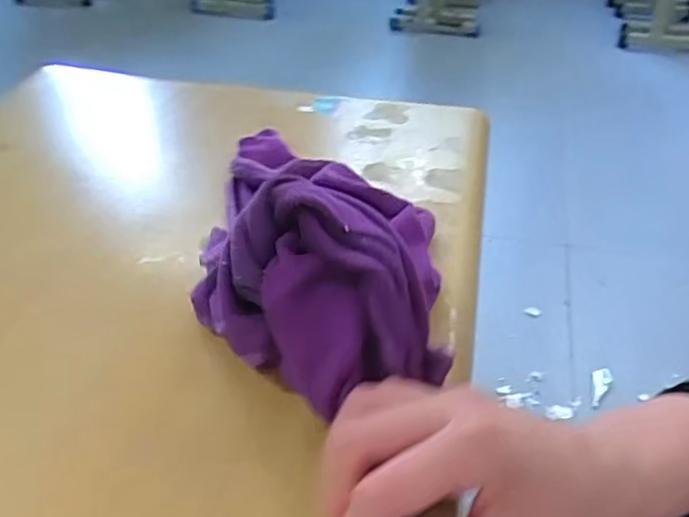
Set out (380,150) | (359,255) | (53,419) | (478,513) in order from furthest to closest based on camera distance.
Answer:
1. (380,150)
2. (53,419)
3. (359,255)
4. (478,513)

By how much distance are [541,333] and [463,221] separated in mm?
1090

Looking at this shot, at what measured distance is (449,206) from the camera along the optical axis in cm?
41.0

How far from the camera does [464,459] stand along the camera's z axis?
0.200 meters

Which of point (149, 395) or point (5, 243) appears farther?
point (5, 243)

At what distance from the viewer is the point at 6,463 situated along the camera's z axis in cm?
27.9

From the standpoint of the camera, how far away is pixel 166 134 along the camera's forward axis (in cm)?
57.3

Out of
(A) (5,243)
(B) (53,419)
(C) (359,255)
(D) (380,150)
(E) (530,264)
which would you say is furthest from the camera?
(E) (530,264)

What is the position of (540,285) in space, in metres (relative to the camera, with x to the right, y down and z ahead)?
(0.497, 0.067, 1.509)

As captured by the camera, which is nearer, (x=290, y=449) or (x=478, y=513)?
(x=478, y=513)

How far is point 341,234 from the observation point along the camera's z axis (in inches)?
10.78

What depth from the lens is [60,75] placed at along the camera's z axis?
585mm

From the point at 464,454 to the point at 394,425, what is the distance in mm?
30

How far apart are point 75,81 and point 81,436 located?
402mm

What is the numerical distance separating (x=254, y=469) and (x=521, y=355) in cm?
121.1

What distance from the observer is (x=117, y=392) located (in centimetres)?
30.9

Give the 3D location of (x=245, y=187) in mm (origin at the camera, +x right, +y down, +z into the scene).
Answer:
(-64, -47, 410)

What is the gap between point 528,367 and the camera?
4.518 feet

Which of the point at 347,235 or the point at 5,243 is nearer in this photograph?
the point at 347,235

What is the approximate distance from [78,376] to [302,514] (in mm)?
137

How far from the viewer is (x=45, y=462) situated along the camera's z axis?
0.280m

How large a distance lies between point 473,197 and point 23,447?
11.46 inches

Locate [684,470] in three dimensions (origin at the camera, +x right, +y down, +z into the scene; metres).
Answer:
(0.136, 0.085, 0.234)
